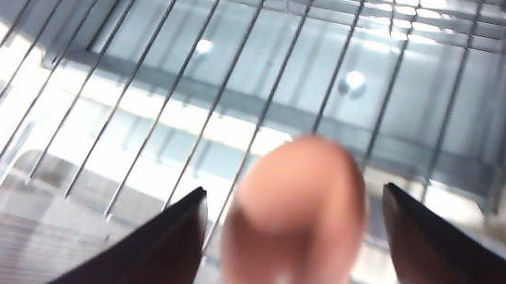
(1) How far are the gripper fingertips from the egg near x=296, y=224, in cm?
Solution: 1.4 centimetres
